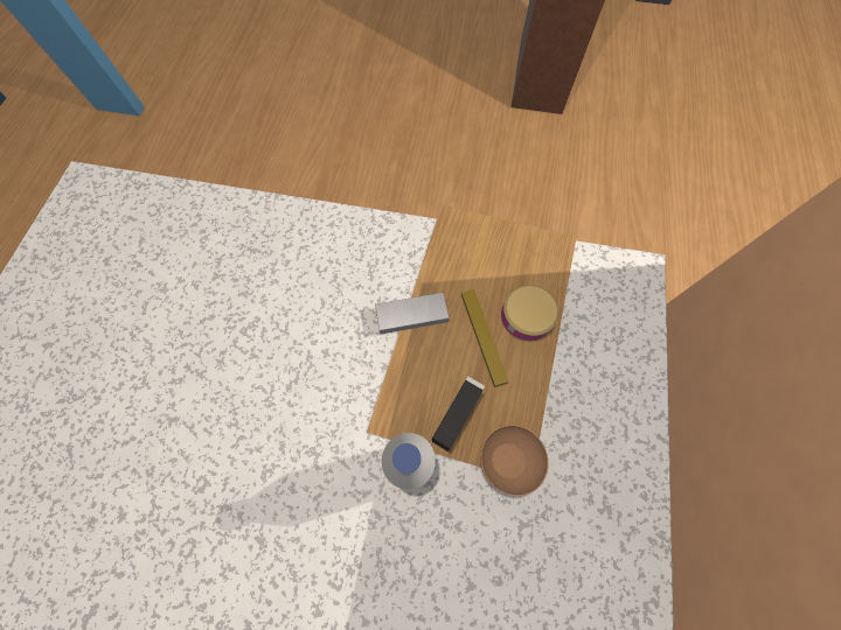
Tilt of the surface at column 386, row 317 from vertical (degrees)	90°
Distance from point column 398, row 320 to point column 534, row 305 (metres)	0.212 metres
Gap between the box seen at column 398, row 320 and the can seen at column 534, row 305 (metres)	0.084 metres
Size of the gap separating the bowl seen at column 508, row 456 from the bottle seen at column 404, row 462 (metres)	0.062 metres
